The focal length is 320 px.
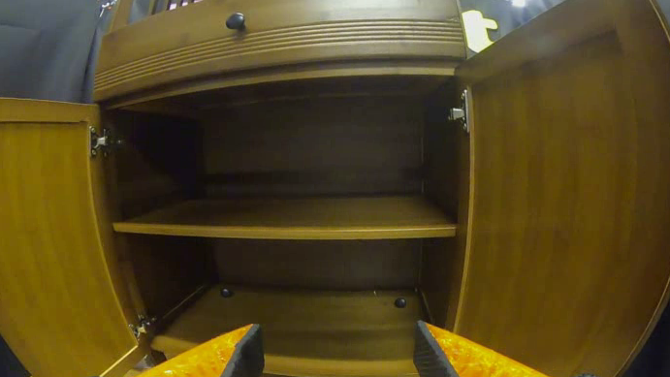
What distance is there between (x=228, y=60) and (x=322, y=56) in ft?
0.41

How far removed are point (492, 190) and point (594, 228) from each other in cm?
16.3

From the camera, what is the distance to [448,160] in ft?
1.51

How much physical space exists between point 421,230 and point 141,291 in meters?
0.54

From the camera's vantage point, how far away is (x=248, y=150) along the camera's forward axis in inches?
30.33

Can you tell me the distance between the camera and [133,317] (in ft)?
1.54

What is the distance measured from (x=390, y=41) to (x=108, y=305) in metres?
0.65

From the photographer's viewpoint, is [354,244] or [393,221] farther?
[354,244]

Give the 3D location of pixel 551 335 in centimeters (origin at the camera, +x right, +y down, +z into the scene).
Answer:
(16.2, 12.3, 16.6)

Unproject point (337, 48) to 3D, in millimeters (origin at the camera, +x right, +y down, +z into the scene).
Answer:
(3, -191, 341)

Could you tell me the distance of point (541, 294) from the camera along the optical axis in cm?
19.2

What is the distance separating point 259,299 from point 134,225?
43.9cm

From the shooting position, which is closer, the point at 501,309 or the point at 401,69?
the point at 501,309

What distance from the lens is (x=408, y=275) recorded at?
2.627 feet

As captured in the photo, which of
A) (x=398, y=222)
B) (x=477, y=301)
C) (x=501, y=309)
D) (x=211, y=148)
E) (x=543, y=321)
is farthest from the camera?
(x=211, y=148)

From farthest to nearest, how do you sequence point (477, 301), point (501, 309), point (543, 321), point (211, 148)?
point (211, 148) > point (477, 301) > point (501, 309) > point (543, 321)

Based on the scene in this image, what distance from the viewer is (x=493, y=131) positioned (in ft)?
0.93

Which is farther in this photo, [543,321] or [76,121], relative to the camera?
[76,121]

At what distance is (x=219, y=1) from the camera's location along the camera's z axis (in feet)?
1.16

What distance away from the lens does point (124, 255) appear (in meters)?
0.47

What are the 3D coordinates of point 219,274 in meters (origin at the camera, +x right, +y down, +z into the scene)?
(-0.347, 0.291, 0.857)

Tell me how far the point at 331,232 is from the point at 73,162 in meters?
0.41

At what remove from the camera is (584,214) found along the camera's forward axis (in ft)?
0.48
